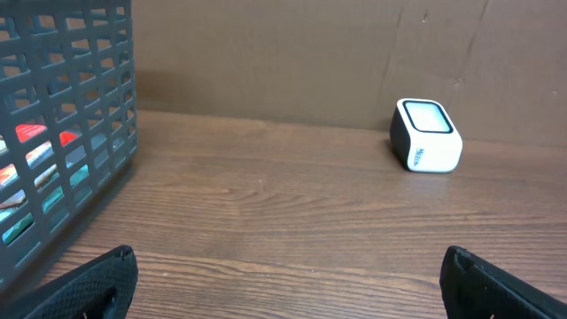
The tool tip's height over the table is 16.8 cm.
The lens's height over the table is 24.6 cm.
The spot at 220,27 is 17.8 cm above the table.
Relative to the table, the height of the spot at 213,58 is 11.8 cm.
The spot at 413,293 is 0.0 cm above the table.
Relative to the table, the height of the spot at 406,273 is 0.0 cm.
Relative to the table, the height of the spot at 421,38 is 19.0 cm.
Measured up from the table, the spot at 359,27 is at 19.9 cm.
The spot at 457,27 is 21.4 cm above the table.
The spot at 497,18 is 23.3 cm above the table.
